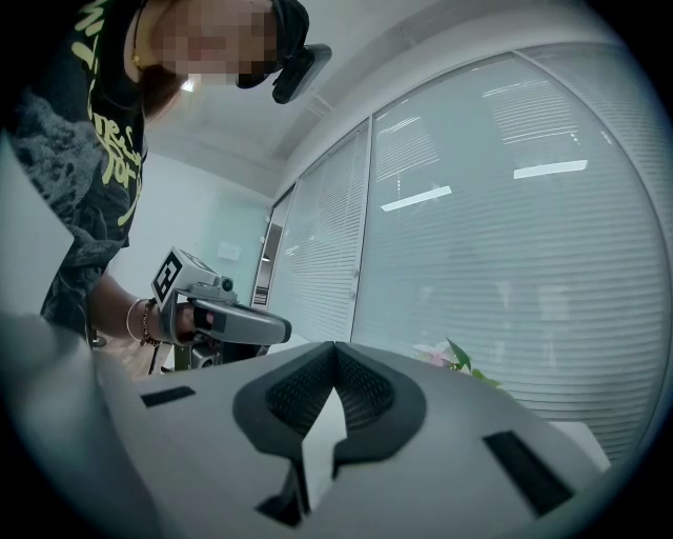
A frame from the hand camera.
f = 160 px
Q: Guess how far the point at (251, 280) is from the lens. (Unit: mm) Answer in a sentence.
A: From the viewpoint of this photo, the point at (251, 280) is 2158 millimeters away.
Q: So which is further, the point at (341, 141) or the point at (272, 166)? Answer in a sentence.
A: Of the point at (341, 141) and the point at (272, 166), the more remote from the camera is the point at (272, 166).
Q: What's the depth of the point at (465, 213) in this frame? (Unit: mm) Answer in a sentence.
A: Looking through the camera, the point at (465, 213) is about 395 millimeters away.
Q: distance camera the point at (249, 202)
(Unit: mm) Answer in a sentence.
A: The z-distance from the camera to the point at (249, 202) is 2215 millimeters.
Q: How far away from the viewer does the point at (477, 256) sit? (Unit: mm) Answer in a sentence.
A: Looking through the camera, the point at (477, 256) is about 351 millimeters away.
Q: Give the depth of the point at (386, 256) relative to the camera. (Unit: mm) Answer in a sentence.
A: The image puts the point at (386, 256) at a depth of 587 millimeters.
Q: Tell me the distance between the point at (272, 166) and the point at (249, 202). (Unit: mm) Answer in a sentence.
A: Measured in 3D, the distance from the point at (272, 166) to the point at (249, 202) is 853 millimeters.
